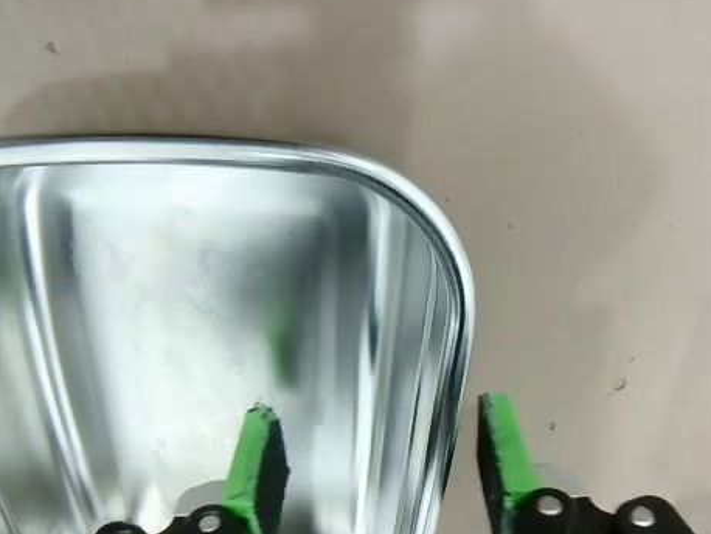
<question>which is nearer, the surface at (x=637, y=491) or the surface at (x=106, y=232)</question>
<answer>surface at (x=106, y=232)</answer>
<question>Could you check if the surface at (x=584, y=160) is closer to the camera than 6 centimetres?</question>
<answer>No.</answer>
<question>camera to the surface at (x=564, y=359) distance pls
Report lengths in centimetres. No need to be exact.</question>
<answer>15</answer>
